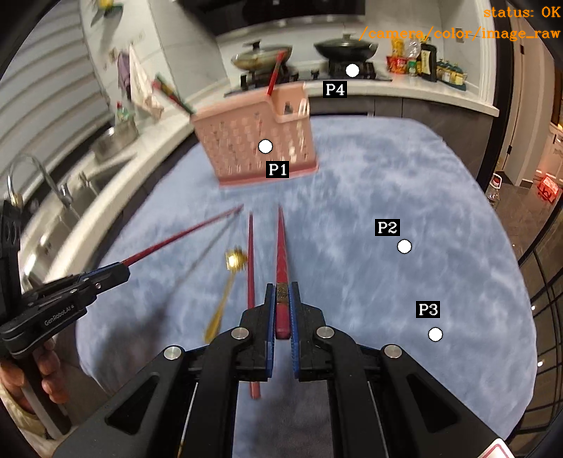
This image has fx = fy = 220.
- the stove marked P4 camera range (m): 0.775
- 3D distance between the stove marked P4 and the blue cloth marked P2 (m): 0.990
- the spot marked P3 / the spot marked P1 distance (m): 0.331
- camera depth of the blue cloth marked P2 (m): 0.222
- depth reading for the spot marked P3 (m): 0.152
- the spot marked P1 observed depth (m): 0.320
